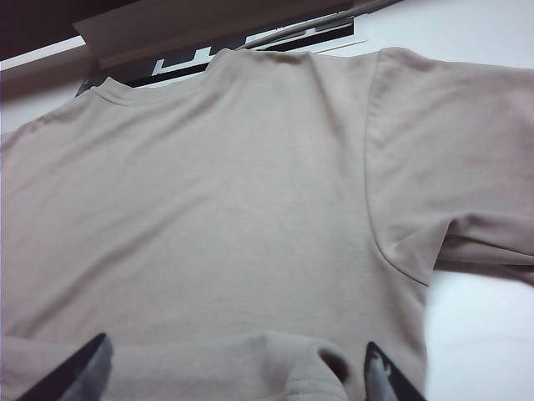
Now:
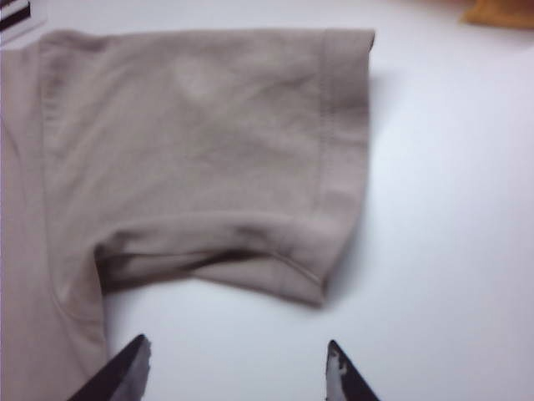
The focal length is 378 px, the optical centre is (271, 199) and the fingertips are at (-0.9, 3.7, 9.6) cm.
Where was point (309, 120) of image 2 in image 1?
out of view
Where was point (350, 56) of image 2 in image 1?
out of view
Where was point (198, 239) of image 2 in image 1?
out of view
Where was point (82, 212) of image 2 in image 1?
[404, 194]
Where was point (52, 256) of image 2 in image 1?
[375, 220]
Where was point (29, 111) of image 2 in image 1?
[356, 105]
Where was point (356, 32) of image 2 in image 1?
out of view
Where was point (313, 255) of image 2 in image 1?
out of view
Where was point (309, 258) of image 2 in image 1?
out of view
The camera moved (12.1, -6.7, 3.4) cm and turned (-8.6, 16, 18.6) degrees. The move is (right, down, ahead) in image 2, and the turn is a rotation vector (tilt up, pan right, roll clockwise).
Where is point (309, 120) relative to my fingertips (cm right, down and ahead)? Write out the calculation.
In image 1: out of view, so can't triangulate
Estimated depth ≈ 21.3 cm
Right of the camera = (x − centre x) × depth ÷ focal length = (309 − 271) × 21.3 ÷ 378 = 2.1 cm
Down from the camera = (y − centre y) × depth ÷ focal length = (120 − 199) × 21.3 ÷ 378 = -4.5 cm
Offset = (right, down, depth) − fingertips = (2.1, -4.5, 21.3) − (-0.9, 3.7, 9.6) = (3.0, -8.2, 11.7) cm
Would the fingertips close on that exact spot? no
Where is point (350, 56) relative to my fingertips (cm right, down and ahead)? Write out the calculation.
In image 1: out of view, so can't triangulate
Estimated depth ≈ 20.4 cm
Right of the camera = (x − centre x) × depth ÷ focal length = (350 − 271) × 20.4 ÷ 378 = 4.3 cm
Down from the camera = (y − centre y) × depth ÷ focal length = (56 − 199) × 20.4 ÷ 378 = -7.7 cm
Offset = (right, down, depth) − fingertips = (4.3, -7.7, 20.4) − (-0.9, 3.7, 9.6) = (5.2, -11.4, 10.8) cm
Would the fingertips close on that exact spot? no
